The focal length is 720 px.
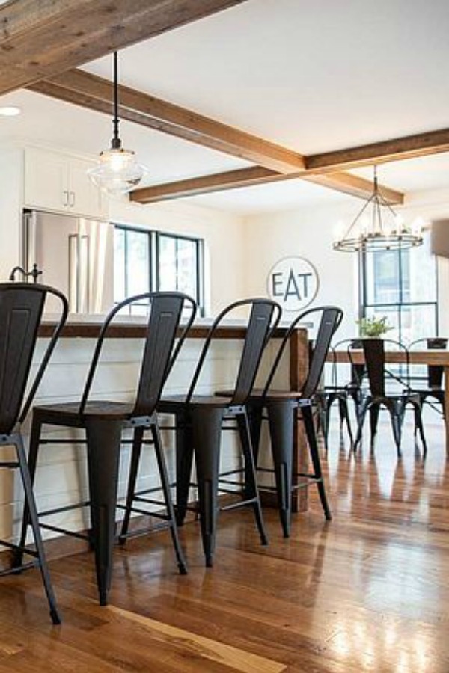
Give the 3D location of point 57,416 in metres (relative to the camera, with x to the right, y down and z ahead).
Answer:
(-0.57, 0.27, 2.49)

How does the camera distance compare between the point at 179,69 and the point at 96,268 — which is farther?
the point at 96,268

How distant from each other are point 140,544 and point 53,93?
2.74 m

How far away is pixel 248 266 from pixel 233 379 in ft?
18.0

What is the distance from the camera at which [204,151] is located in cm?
605

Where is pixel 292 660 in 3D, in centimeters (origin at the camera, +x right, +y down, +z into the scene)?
(18, 84, 188)

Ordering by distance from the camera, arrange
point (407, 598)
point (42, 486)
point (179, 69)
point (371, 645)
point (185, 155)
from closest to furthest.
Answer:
point (371, 645), point (407, 598), point (42, 486), point (179, 69), point (185, 155)

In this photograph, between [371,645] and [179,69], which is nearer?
[371,645]

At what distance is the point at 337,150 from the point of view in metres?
5.96

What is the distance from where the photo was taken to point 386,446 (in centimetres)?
582

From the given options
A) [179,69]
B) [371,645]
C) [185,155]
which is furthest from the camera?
[185,155]

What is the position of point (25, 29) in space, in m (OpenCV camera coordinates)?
(-0.84, -1.30, 3.06)

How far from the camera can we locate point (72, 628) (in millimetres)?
2100

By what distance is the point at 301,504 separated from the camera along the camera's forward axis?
3537 millimetres

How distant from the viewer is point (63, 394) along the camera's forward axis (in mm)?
2871

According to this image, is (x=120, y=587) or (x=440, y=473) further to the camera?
(x=440, y=473)

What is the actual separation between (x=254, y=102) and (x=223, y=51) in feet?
2.81

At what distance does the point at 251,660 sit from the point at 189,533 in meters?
1.28

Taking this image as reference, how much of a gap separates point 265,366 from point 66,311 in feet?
5.29

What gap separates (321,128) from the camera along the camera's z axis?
5.36 metres

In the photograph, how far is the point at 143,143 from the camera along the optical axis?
5.81m

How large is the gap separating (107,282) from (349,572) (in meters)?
4.30

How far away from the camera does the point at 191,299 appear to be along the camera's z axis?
102 inches
